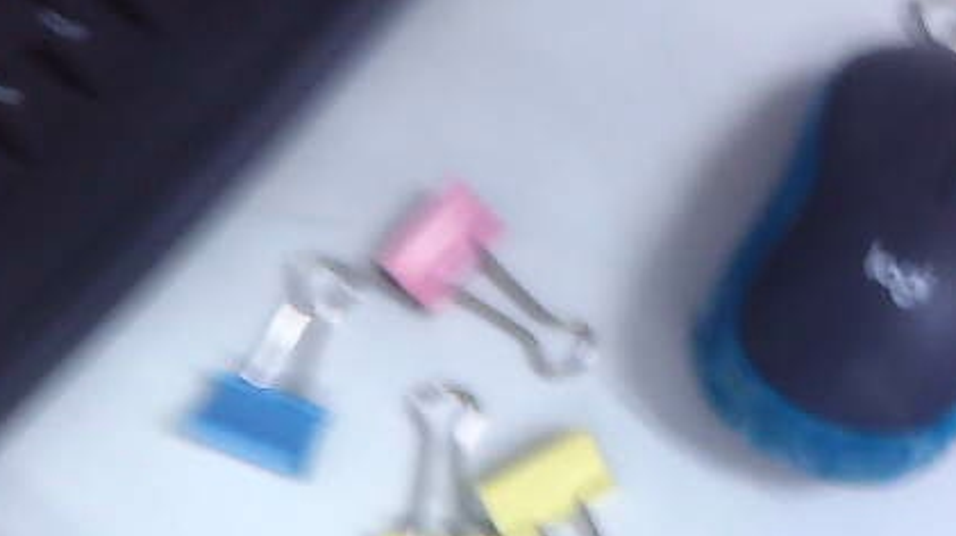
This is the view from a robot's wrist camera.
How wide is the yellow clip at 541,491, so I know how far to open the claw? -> around 16 millimetres
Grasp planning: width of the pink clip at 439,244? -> around 26 millimetres
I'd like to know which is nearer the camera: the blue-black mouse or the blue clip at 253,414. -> the blue-black mouse
